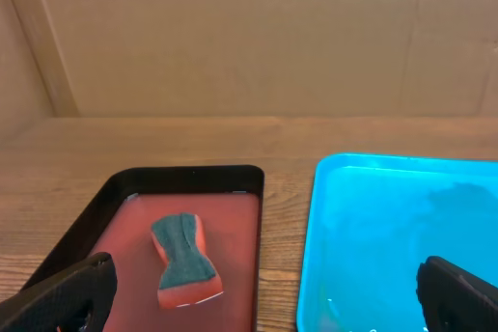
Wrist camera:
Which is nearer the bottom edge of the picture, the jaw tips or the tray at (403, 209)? the jaw tips
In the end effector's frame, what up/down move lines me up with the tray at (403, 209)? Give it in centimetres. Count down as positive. +14
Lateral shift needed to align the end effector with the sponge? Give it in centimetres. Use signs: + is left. +6
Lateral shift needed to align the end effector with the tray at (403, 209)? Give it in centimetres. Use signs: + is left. -15
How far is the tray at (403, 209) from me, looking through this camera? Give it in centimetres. 36
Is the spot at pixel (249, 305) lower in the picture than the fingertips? yes
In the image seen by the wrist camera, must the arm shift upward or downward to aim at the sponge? down
